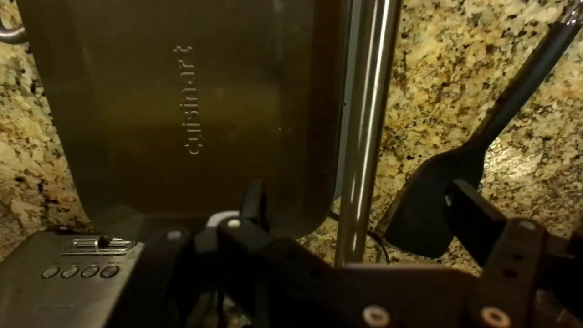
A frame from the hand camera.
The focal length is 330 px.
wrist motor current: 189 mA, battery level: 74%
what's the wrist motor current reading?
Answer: 189 mA
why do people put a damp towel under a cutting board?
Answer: it keeps the board from sliding around while you chop.
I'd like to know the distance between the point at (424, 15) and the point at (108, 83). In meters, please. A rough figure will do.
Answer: 0.31 metres
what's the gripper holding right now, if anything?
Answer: it doesn't look like it's holding anything.
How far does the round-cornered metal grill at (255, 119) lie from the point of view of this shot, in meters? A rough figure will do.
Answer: 0.23 metres
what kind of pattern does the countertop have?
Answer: speckled, like granite
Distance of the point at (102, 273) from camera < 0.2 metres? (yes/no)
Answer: no
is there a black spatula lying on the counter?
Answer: yes, there is
